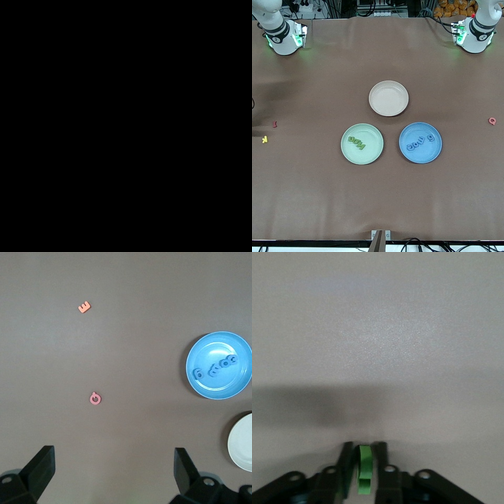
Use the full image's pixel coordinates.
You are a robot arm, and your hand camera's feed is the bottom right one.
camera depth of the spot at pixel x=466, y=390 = 16.0cm
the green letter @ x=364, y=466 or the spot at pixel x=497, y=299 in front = the green letter @ x=364, y=466
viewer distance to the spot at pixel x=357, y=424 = 15.2cm
